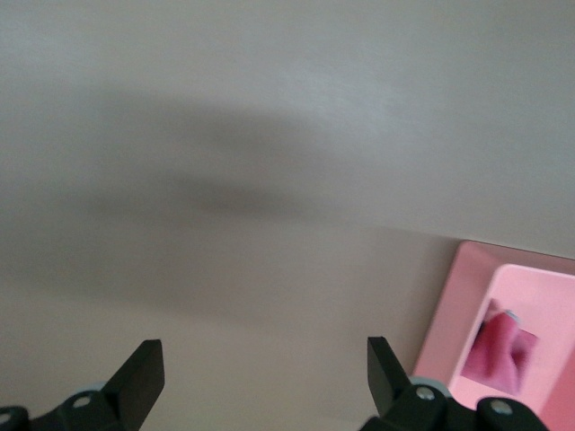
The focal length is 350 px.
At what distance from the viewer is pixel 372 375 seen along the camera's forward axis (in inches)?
5.55

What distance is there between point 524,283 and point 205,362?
18.91 inches

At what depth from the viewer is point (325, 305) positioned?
1.637 ft

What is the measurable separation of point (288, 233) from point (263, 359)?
20.7 cm

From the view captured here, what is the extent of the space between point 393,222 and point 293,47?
251 millimetres

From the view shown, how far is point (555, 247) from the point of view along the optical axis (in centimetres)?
47.5

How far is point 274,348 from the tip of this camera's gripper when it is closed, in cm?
38.1

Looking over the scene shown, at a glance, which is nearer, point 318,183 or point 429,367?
point 318,183

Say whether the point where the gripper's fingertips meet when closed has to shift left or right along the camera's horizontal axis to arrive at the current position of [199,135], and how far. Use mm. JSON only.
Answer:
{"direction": "left", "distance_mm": 100}

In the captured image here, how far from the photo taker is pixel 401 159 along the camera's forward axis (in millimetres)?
438

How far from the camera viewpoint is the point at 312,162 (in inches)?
17.30

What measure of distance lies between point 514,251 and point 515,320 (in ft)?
0.286

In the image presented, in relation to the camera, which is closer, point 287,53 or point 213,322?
point 287,53

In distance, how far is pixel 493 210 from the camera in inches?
18.02

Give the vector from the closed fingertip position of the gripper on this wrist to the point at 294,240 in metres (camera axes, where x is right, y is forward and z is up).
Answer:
(0.017, 0.306, 0.028)

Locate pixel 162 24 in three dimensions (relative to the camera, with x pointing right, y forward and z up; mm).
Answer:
(-146, 393, 220)

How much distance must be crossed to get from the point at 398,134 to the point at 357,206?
0.104m

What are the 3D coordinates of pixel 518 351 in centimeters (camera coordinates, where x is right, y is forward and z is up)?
(31.0, 46.6, -18.3)

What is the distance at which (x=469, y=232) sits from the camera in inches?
18.37

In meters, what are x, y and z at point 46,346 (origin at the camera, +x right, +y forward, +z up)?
(-0.366, 0.517, -0.194)

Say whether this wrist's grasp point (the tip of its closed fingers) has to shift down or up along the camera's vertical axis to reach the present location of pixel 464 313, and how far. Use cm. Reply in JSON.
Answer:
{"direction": "down", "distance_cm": 6.1}

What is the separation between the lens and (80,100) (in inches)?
16.42

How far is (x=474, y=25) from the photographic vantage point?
0.394 m

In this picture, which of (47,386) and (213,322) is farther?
(47,386)

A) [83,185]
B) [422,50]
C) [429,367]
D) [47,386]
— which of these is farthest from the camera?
[47,386]

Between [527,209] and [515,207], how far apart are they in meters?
0.017

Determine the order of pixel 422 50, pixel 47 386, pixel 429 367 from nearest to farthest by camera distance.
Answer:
pixel 422 50 → pixel 429 367 → pixel 47 386
